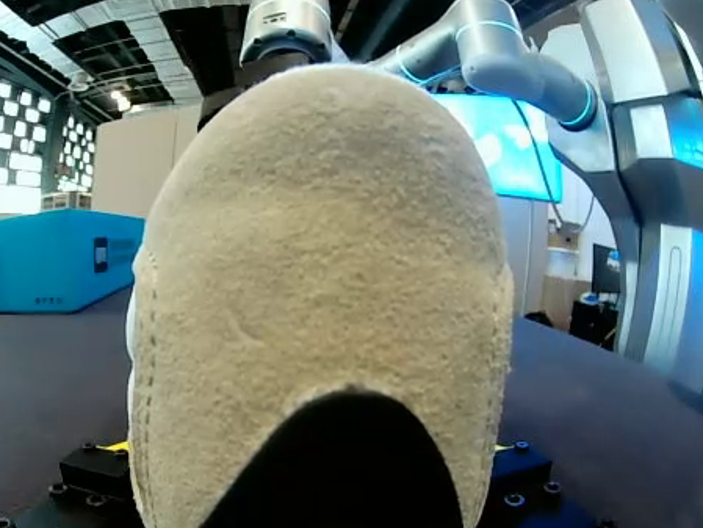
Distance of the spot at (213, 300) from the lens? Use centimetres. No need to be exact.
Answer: approximately 5 cm
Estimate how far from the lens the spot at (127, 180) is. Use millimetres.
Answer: approximately 2075 mm
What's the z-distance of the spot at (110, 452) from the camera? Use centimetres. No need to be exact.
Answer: approximately 7 cm
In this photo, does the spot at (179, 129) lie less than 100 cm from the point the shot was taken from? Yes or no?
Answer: no
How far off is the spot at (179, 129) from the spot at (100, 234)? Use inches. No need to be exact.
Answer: approximately 84 in
